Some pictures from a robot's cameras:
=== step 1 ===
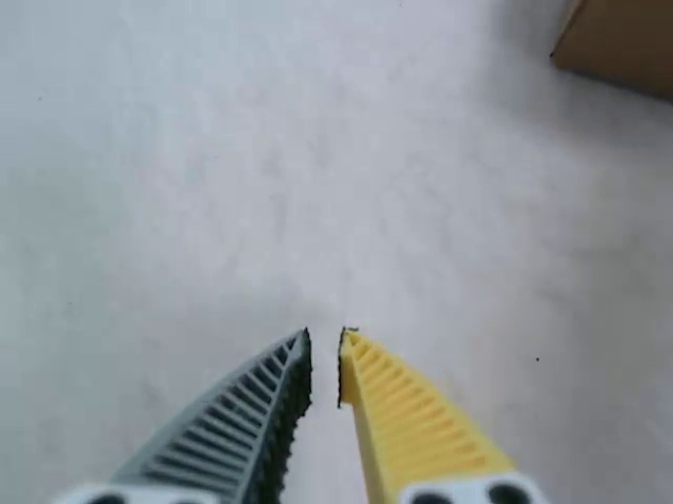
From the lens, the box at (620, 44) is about 6.4 inches away.
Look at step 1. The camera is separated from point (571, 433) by 5.8 inches.
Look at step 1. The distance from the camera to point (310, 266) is 6.4 inches.
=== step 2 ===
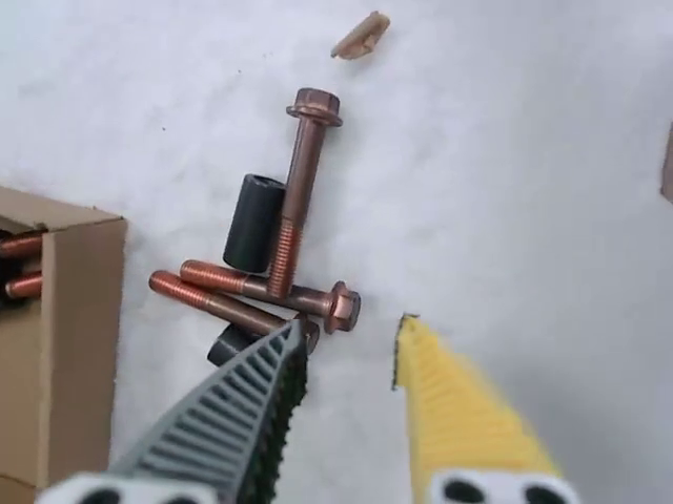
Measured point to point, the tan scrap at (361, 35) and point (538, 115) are 2.7 inches apart.
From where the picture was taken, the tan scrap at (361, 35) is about 6.7 inches away.
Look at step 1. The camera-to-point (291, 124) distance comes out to 7.0 inches.
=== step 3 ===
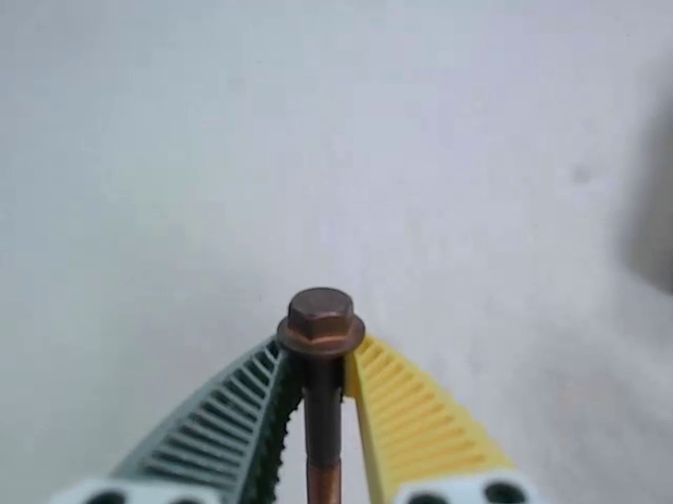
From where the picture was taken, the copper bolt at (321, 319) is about 4.2 inches away.
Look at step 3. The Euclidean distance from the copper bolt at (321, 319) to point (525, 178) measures 7.5 inches.
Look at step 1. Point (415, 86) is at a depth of 7.2 inches.
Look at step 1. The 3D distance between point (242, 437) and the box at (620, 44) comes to 6.8 inches.
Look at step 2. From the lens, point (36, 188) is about 8.7 inches away.
